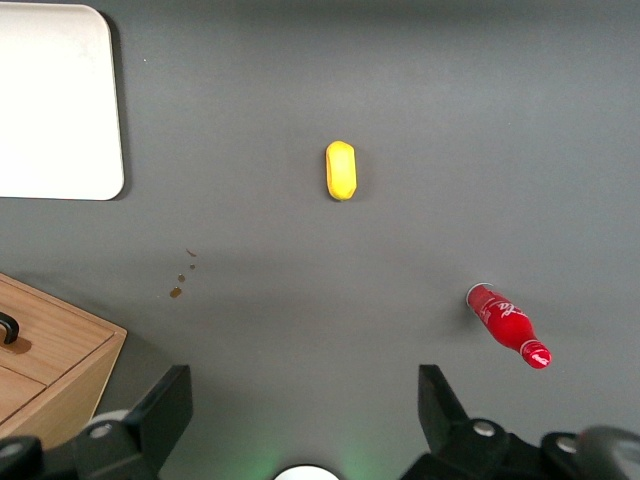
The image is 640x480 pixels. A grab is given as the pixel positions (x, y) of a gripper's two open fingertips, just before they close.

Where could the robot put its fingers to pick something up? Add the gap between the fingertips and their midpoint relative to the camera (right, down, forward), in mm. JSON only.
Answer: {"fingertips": [[510, 357], [541, 330]], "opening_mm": 49, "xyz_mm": [243, 126, 463]}

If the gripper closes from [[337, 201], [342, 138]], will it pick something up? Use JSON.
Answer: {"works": true}

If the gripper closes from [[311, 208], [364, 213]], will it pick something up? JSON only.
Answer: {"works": false, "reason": "misses"}

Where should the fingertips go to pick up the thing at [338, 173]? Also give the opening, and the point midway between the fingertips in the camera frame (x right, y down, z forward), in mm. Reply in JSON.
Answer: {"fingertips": [[320, 170], [361, 169]], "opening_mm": 60, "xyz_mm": [24, -102, 559]}

